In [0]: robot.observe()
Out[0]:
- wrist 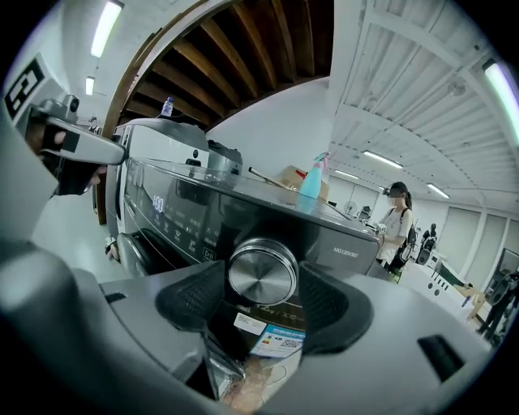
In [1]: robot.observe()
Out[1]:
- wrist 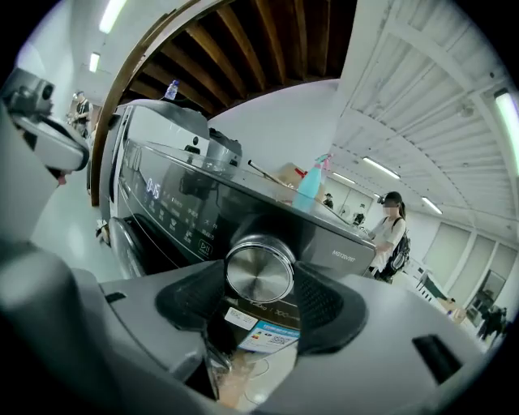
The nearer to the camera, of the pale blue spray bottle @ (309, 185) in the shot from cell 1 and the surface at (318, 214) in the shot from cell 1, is the surface at (318, 214) in the shot from cell 1.
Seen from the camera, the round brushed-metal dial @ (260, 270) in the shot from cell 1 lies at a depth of 0.09 metres.
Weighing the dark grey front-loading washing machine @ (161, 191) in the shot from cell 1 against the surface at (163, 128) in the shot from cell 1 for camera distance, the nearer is the dark grey front-loading washing machine @ (161, 191) in the shot from cell 1.
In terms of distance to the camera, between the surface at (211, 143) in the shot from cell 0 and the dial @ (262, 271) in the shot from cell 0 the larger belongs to the surface at (211, 143) in the shot from cell 0.
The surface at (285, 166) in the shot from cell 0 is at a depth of 1.55 metres.
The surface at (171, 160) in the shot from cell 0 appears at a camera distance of 0.52 metres.
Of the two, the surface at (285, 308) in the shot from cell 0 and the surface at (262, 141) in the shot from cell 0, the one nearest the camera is the surface at (285, 308) in the shot from cell 0.
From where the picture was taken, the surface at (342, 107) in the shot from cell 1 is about 1.41 metres away.
